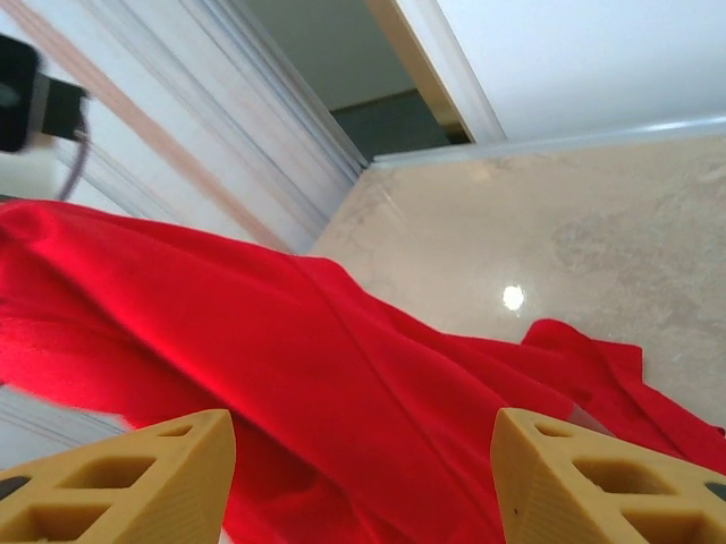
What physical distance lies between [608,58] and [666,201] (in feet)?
0.752

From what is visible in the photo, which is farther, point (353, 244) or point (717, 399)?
point (353, 244)

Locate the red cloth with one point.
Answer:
(342, 375)

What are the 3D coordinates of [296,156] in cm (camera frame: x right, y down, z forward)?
(-12.4, -21.9, 87.2)

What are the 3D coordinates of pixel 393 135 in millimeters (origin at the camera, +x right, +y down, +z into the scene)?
(198, -809, 2698)

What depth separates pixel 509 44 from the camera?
0.631 meters

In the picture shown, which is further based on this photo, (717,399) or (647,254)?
(647,254)

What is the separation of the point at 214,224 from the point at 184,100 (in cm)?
21.0

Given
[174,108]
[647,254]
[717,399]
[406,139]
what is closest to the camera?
[717,399]

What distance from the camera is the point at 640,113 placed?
60.9cm

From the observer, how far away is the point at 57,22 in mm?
610

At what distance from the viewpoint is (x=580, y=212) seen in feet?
1.705

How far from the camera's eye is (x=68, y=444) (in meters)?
0.669

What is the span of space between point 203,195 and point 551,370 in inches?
24.25

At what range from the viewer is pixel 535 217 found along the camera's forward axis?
556 mm

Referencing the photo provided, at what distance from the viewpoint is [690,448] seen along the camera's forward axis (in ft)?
1.004

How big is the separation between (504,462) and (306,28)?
3.260m

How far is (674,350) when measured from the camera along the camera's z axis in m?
0.373
